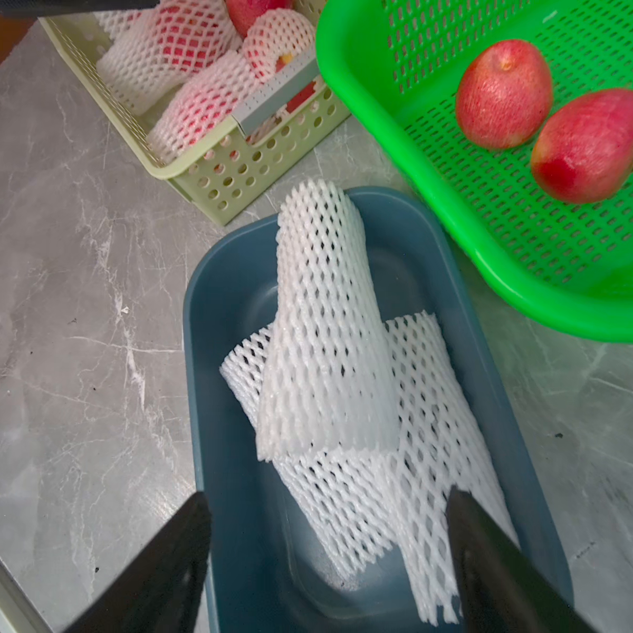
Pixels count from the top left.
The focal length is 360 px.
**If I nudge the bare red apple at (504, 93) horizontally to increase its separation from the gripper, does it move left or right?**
right

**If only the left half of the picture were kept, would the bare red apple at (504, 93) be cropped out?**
yes

